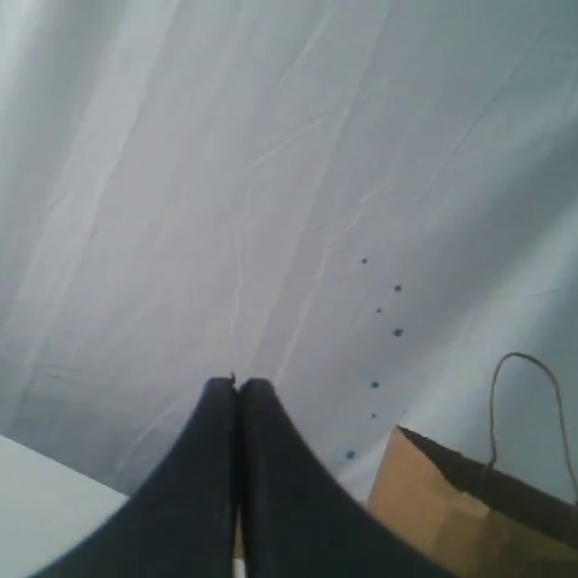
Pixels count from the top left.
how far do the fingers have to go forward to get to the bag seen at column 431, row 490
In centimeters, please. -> 15.5 cm
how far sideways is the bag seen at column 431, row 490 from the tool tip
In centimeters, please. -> right by 10.5 cm
